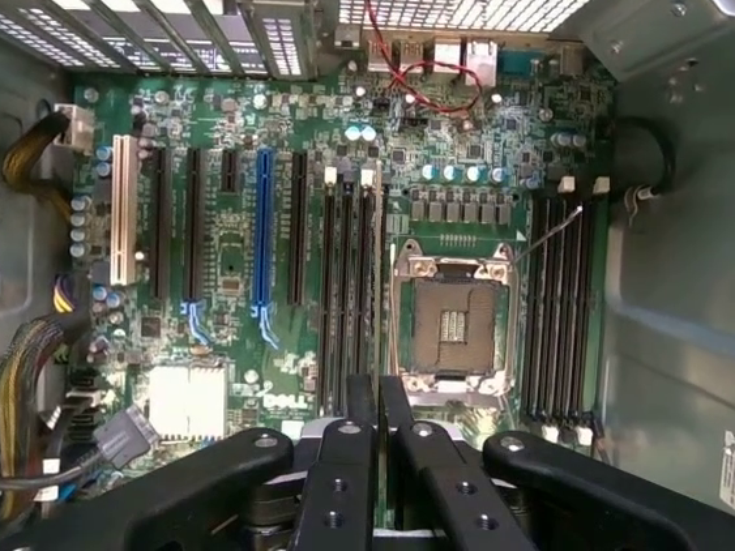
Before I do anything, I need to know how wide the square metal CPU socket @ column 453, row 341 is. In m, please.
Roughly 0.048 m

